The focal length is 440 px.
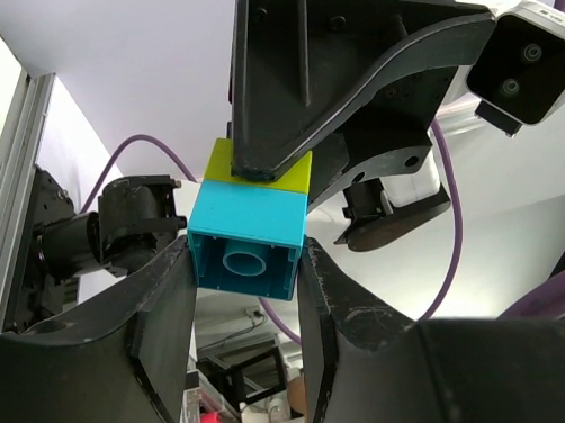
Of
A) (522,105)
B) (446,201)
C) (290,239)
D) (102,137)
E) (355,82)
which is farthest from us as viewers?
(102,137)

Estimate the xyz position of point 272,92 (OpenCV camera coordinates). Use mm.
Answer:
(-3, -39, 142)

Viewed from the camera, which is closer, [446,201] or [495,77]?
[495,77]

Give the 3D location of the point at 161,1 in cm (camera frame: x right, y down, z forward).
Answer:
(-16.1, -28.0, 56.9)

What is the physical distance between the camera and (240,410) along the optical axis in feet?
3.543

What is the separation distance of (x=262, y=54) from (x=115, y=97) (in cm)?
58.1

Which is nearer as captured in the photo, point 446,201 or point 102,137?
point 446,201

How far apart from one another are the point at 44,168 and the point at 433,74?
0.466 m

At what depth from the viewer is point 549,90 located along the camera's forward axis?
0.657 ft

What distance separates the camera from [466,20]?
0.164m

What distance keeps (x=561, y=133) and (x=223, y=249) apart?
1.163 metres

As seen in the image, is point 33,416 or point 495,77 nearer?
point 33,416

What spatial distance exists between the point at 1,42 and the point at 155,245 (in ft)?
1.038

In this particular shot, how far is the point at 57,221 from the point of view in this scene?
0.452 meters

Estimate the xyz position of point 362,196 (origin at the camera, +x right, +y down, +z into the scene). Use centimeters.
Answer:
(9.1, -1.8, 50.8)

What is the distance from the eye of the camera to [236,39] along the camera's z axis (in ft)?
0.494

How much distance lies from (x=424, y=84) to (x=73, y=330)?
0.183 meters

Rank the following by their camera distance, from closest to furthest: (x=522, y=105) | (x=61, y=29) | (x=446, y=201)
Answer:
(x=522, y=105), (x=446, y=201), (x=61, y=29)

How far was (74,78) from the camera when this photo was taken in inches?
24.43

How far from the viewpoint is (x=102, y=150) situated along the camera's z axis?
2.374ft

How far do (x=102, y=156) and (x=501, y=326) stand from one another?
75.7cm

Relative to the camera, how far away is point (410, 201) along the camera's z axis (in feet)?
1.587

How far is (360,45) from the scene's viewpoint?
0.167m
